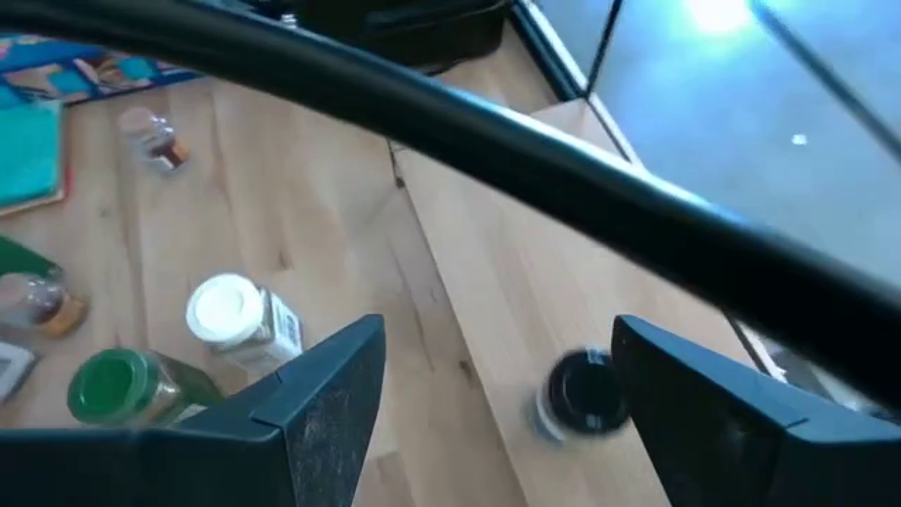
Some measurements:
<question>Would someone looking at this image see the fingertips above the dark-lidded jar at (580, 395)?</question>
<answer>yes</answer>
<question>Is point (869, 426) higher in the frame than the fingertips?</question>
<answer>no</answer>
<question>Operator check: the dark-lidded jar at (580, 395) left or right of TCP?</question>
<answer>right</answer>
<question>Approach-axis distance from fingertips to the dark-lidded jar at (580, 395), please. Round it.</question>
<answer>9 centimeters</answer>
